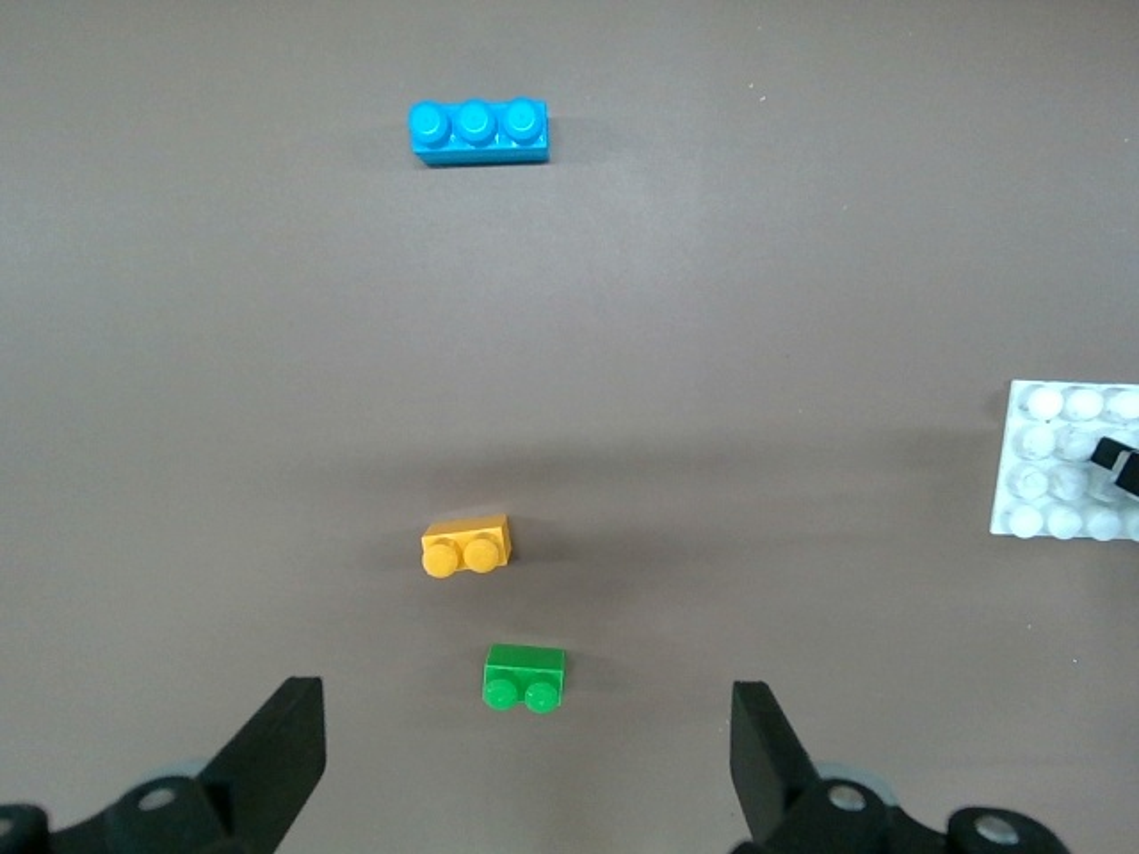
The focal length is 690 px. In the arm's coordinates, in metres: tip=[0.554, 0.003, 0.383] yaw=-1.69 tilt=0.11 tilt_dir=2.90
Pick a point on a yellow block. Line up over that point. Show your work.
Yellow block: at (467, 547)
Going straight down, the gripper lands at: (568, 416)
Offset right in the image ≈ -0.078 m
Offset up in the image ≈ -0.091 m
Image right, in the arm's axes = (cos(yaw), sin(yaw)) = (cos(-1.69), sin(-1.69)) = (-0.119, -0.993)
Image up, in the arm's axes = (-sin(yaw), cos(yaw)) = (0.993, -0.119)
Move = offset right · image right + offset up · image up = -0.078 · (-0.119, -0.993) + (-0.091) · (0.993, -0.119) = (-0.081, 0.088) m
New position = tip + move = (0.554, 0.003) + (-0.081, 0.088) = (0.473, 0.091) m
Distance to move = √((-0.081)² + 0.088²) = 0.120 m
Lined up before the move (within 0.02 m)? 0.120 ≥ 0.02, so no
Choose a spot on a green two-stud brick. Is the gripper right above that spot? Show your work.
Green two-stud brick: at (525, 675)
Going straight down, the gripper lands at: (568, 416)
Offset right in the image ≈ -0.038 m
Offset up in the image ≈ -0.198 m
Image right, in the arm's axes = (cos(yaw), sin(yaw)) = (cos(-1.69), sin(-1.69)) = (-0.119, -0.993)
Image up, in the arm's axes = (-sin(yaw), cos(yaw)) = (0.993, -0.119)
Move = offset right · image right + offset up · image up = -0.038 · (-0.119, -0.993) + (-0.198) · (0.993, -0.119) = (-0.192, 0.061) m
New position = tip + move = (0.554, 0.003) + (-0.192, 0.061) = (0.362, 0.064) m
Distance to move = √((-0.192)² + 0.061²) = 0.201 m
Lined up (within 0.02 m)? 0.201 ≥ 0.02, so no
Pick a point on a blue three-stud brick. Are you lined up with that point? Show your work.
Blue three-stud brick: at (477, 130)
Going straight down, the gripper lands at: (568, 416)
Offset right in the image ≈ -0.054 m
Offset up in the image ≈ 0.202 m
Image right, in the arm's axes = (cos(yaw), sin(yaw)) = (cos(-1.69), sin(-1.69)) = (-0.119, -0.993)
Image up, in the arm's axes = (-sin(yaw), cos(yaw)) = (0.993, -0.119)
Move = offset right · image right + offset up · image up = -0.054 · (-0.119, -0.993) + 0.202 · (0.993, -0.119) = (0.207, 0.030) m
New position = tip + move = (0.554, 0.003) + (0.207, 0.030) = (0.761, 0.033) m
Distance to move = √(0.207² + 0.030²) = 0.209 m
Lined up (within 0.02 m)? 0.209 ≥ 0.02, so no
